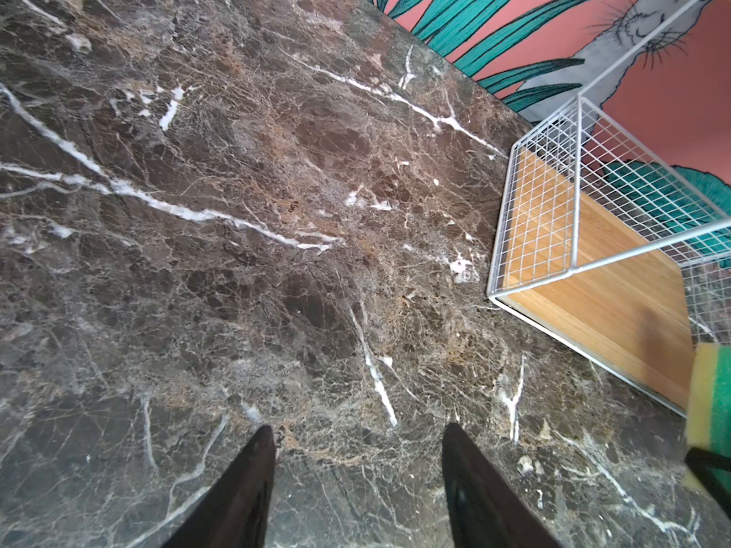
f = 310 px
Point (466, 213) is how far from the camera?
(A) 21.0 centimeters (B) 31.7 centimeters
(B) 31.7 centimeters

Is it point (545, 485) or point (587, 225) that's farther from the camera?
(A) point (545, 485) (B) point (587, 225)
(B) point (587, 225)

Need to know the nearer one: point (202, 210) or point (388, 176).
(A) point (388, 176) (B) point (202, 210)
(B) point (202, 210)

